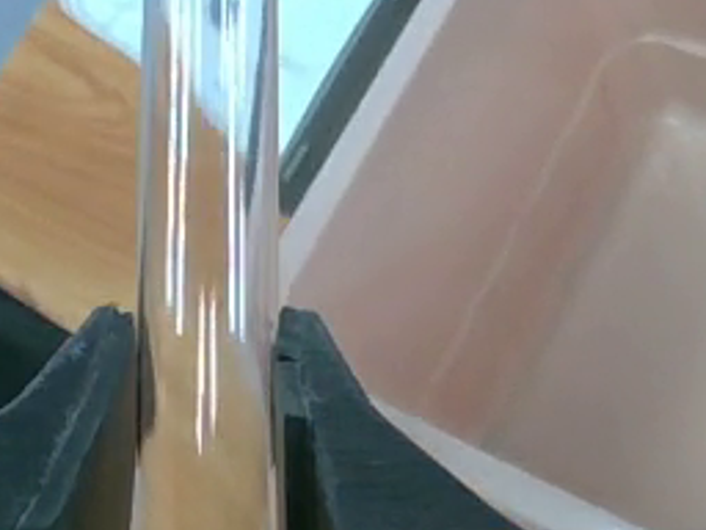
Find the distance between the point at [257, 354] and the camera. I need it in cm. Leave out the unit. 15.3
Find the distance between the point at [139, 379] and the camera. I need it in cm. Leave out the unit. 15.1
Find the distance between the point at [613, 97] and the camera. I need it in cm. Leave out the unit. 46.8
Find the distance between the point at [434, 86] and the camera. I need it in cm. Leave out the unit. 37.0
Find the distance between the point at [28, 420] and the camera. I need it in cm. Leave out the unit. 10.5
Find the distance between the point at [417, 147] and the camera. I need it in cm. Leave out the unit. 37.2
